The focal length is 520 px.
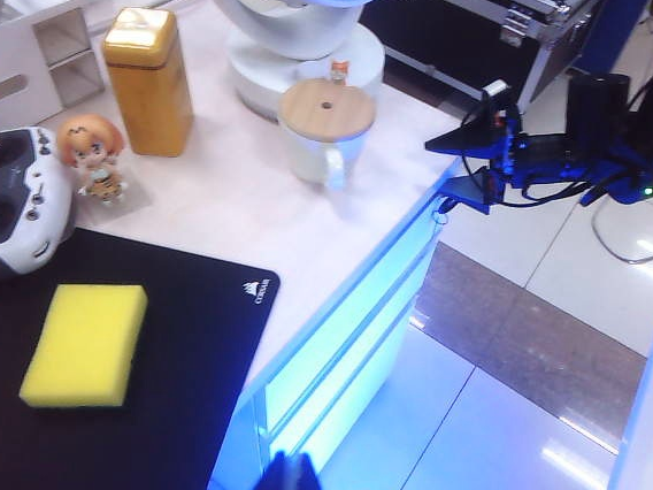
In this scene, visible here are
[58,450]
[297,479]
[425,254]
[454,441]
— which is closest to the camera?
[297,479]

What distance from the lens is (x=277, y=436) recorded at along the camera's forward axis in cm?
61.6

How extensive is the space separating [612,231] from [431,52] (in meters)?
0.873

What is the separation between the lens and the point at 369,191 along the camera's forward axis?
0.598 meters

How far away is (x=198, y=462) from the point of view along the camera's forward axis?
1.301ft

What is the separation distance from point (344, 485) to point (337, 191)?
2.482 feet

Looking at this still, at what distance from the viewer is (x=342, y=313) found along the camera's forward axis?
0.556m

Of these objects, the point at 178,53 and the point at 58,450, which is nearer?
the point at 58,450

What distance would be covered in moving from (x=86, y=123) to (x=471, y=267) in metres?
1.190

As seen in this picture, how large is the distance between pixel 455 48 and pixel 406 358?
1.126m

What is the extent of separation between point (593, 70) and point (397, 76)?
79.3cm

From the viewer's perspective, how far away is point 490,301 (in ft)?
4.623

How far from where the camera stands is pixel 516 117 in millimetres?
568

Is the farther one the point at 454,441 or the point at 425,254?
the point at 454,441

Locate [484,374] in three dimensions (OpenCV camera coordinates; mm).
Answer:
(390, 319, 1273)

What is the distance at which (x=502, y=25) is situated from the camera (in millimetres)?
1646

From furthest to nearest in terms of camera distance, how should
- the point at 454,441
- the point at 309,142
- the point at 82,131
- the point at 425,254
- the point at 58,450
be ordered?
the point at 454,441 → the point at 425,254 → the point at 309,142 → the point at 82,131 → the point at 58,450

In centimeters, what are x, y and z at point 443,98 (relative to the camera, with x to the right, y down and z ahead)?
(45.1, -56.6, 201.4)

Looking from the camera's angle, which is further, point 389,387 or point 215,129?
point 389,387

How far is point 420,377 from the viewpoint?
125.7cm

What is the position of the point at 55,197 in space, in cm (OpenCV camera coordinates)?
(-24.7, -4.3, 48.7)

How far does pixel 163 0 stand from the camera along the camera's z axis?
2.739 feet

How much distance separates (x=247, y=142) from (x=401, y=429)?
0.810m
